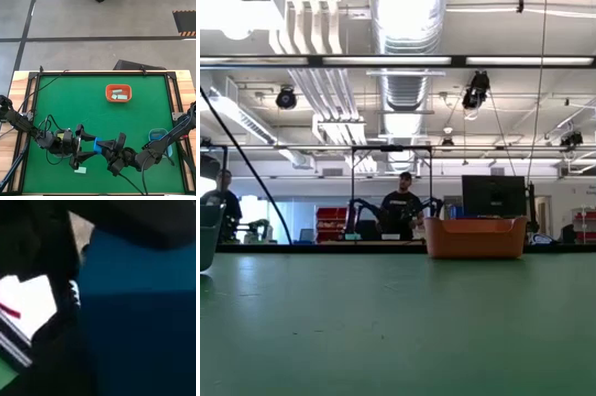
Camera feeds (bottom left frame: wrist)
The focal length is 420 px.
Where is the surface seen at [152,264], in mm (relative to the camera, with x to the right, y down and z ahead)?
(11, -7, 83)

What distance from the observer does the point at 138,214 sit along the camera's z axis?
85mm

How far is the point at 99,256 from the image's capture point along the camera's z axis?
3.40 inches

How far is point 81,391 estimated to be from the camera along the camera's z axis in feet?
0.27

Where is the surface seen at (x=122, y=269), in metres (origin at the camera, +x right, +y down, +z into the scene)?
(0.005, -0.006, 0.082)

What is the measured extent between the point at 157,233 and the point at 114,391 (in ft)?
0.11

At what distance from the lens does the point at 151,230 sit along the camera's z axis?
84 mm

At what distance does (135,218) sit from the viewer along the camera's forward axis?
8.5 cm

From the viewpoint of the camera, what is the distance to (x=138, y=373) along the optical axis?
88 mm

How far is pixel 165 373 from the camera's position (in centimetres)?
8.7

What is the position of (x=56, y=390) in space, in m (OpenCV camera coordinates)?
(-0.007, 0.015, 0.072)

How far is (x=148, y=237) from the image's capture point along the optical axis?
0.09 metres

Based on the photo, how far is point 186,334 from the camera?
0.264 ft
